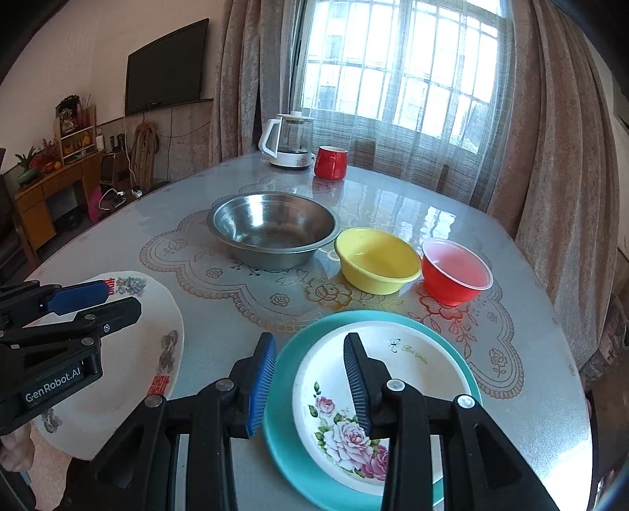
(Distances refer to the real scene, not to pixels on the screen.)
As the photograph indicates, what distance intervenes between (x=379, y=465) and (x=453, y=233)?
51.4 cm

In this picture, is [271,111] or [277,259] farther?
[271,111]

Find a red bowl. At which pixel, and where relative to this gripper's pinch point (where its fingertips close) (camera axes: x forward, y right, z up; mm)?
(456, 271), offset (195, 227, 41)

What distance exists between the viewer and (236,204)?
13.54 inches

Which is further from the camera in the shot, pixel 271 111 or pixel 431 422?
pixel 271 111

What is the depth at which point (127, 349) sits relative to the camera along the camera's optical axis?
0.174 metres

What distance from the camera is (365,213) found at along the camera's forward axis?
1.593 feet

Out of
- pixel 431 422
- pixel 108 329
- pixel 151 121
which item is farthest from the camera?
pixel 151 121

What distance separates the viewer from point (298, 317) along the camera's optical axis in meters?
0.252

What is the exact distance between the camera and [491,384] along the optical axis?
0.195 m

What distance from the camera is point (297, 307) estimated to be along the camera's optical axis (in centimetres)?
26.2

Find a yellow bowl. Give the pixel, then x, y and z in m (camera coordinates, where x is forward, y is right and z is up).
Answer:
[376, 260], at (0.341, 0.097, 0.021)

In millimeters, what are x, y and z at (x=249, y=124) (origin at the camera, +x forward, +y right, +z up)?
(952, -277, 702)

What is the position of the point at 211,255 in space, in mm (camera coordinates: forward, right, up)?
(314, -135, 27)

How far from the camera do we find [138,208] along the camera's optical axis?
0.414 metres

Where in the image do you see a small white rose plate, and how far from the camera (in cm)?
[419, 370], 19.2 cm

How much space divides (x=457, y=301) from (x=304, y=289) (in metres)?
0.204

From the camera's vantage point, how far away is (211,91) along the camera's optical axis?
3.466 ft

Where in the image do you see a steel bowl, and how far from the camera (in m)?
(273, 230), 0.366 m

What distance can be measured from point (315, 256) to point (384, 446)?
256 mm

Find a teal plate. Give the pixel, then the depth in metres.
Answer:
(287, 444), 0.140 metres

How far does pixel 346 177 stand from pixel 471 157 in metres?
0.683
